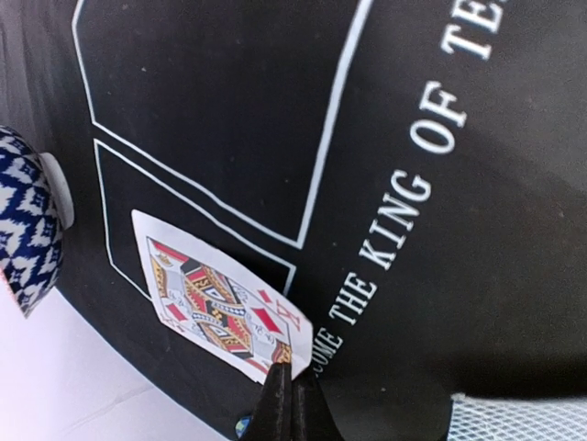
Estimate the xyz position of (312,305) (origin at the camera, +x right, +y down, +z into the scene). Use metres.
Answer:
(0.006, 0.023, 0.078)

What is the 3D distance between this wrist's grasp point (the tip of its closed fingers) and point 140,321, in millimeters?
100

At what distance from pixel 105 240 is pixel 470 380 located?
6.20 inches

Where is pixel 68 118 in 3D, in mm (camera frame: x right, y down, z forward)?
(-101, -44, 112)

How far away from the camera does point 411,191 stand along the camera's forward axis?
0.054 meters

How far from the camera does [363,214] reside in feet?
0.200

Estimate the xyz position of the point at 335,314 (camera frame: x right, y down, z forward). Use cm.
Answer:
(1.1, 2.5, 7.6)

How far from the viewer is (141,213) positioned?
0.105 metres

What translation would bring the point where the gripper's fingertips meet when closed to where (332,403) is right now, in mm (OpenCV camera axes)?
(14, 13, 0)

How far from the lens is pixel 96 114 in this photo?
9.8cm

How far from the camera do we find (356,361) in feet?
0.260

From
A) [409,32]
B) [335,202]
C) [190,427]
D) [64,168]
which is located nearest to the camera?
[409,32]

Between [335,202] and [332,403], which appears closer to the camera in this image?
[335,202]

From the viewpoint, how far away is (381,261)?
0.207 feet

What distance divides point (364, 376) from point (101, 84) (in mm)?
127

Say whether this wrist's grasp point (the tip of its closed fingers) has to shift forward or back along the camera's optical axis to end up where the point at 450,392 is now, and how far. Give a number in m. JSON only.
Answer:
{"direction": "back", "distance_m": 0.027}

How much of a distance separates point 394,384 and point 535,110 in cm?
7.5

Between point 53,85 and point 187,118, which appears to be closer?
point 187,118

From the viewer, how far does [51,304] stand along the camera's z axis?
9.47 inches

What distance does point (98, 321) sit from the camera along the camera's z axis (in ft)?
0.629

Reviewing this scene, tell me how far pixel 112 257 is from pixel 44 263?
3.6 centimetres

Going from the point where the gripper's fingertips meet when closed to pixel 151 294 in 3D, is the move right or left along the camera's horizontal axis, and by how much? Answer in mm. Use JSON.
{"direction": "left", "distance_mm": 62}

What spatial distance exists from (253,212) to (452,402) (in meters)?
0.075

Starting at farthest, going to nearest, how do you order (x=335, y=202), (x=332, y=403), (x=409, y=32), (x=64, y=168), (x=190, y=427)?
(x=190, y=427)
(x=64, y=168)
(x=332, y=403)
(x=335, y=202)
(x=409, y=32)

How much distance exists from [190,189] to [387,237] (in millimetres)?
55

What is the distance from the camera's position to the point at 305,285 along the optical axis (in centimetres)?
7.7
